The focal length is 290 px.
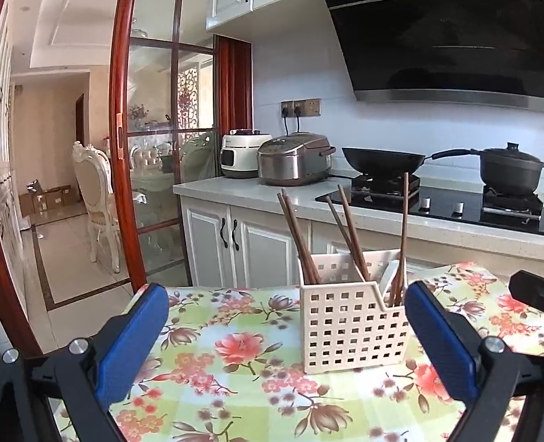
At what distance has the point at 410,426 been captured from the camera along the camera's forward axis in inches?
9.37

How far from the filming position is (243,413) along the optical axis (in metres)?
0.288

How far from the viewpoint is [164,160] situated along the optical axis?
4.791 feet

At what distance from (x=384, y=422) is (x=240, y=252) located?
0.947m

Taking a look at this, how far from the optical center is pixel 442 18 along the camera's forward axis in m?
0.674

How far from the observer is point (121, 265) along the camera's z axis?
228.0 centimetres

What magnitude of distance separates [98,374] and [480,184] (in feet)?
4.260

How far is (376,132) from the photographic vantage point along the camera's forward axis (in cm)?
122.5

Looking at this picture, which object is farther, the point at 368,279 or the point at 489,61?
the point at 489,61

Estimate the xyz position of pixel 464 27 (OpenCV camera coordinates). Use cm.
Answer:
(65.8, -66.0, 64.7)

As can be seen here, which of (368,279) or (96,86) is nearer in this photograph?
(368,279)

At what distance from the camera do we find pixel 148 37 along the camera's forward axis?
3.922 feet

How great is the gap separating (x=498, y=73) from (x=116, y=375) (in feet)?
3.933

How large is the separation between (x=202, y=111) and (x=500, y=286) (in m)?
1.668

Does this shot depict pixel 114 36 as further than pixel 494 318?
Yes

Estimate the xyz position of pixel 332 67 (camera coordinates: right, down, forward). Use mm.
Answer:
(301, -773, 1276)

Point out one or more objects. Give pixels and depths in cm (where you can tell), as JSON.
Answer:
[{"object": "red-framed glass door", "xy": [158, 132]}, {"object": "rice cooker", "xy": [295, 160], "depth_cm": 115.6}, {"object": "white perforated utensil basket", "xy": [353, 327], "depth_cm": 31.9}, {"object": "wok", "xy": [383, 162], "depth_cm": 86.2}, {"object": "black pot", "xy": [511, 169], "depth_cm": 60.5}, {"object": "floral tablecloth", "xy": [242, 401], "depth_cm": 30.7}]

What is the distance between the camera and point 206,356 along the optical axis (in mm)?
389
